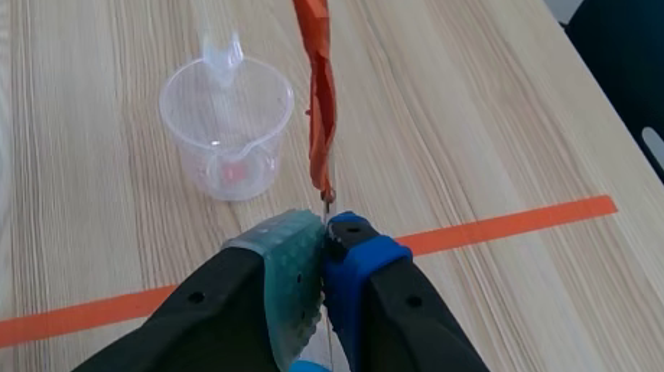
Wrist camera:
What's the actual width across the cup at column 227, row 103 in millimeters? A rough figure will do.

104 mm

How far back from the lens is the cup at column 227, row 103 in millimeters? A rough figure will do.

471 mm

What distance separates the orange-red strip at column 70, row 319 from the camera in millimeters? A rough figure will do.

406 mm

